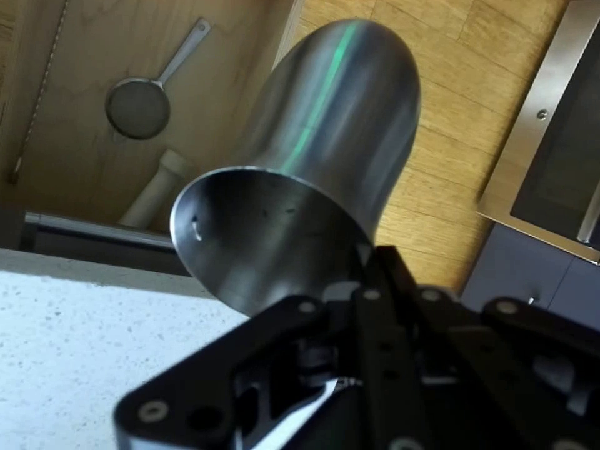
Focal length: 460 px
Pixel (549, 245) lies at roughly 1.38 meters from the camera.
distance from pixel (549, 245) to pixel (210, 90) is roughly 1.18 meters
Of pixel (309, 75) and pixel (29, 215), the more remote from the camera is pixel (29, 215).
Comparing how far pixel (471, 102) and pixel (398, 282) are from the camera, the nearer is pixel (398, 282).
Between pixel (575, 335) and pixel (210, 90), the one closer to the camera is pixel (575, 335).
Measured in 3D, the distance from pixel (398, 282) to pixel (575, 335) is 0.05 meters.
As the crow flies, pixel (309, 75) to pixel (29, 215) is 0.29 meters.
